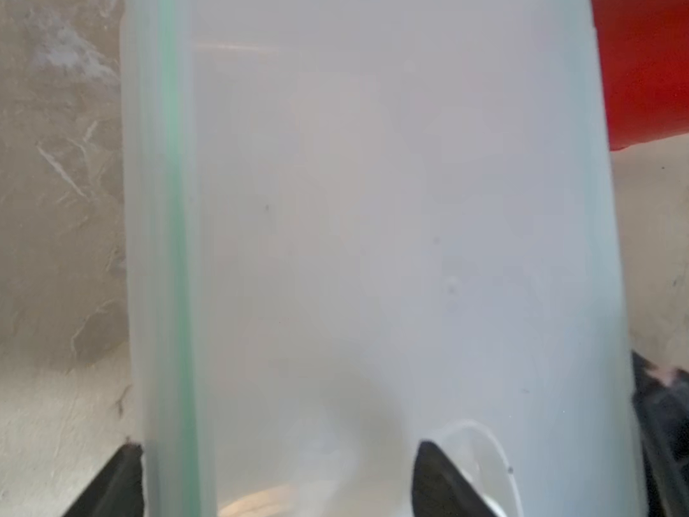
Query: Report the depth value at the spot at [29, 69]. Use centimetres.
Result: about 11.9 centimeters
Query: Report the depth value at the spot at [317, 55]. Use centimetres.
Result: about 11.9 centimeters
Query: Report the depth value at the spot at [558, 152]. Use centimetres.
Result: about 16.4 centimeters
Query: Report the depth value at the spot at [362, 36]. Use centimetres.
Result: about 11.6 centimeters
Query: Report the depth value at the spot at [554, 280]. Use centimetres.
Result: about 14.7 centimeters
